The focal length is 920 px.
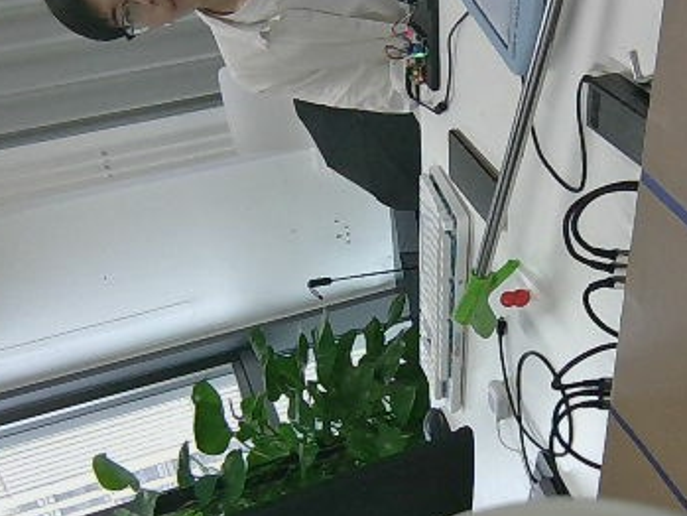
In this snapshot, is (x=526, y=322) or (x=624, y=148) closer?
(x=624, y=148)

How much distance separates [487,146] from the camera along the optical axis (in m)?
1.127

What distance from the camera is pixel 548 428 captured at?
1.159 metres

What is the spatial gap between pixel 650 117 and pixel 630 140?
125 millimetres

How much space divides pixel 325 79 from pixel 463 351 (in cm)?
51.0

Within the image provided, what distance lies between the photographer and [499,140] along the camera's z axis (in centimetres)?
107.9

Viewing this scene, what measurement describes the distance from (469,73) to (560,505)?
1.035m

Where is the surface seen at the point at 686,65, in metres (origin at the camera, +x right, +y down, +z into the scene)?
(0.215, -0.121, 0.563)

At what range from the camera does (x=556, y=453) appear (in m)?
1.088

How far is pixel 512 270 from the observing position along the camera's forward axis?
1.126 m

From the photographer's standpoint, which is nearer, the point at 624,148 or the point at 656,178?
the point at 656,178

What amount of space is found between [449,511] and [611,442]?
0.318m

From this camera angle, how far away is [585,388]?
2.914 feet

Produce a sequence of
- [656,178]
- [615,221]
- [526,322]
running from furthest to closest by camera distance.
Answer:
[526,322]
[615,221]
[656,178]

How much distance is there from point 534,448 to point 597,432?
12.05 inches

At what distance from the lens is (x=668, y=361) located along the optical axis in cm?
67.3

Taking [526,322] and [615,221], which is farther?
[526,322]

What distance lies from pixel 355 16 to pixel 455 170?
15.06 inches

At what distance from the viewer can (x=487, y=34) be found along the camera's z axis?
0.974m

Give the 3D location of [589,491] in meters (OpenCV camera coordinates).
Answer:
(0.283, 0.269, 1.022)

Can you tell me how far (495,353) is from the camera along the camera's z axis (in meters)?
1.284

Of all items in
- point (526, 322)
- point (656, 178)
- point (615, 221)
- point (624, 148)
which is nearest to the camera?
point (656, 178)

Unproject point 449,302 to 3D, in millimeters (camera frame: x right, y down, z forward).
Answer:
(159, 66, 1368)
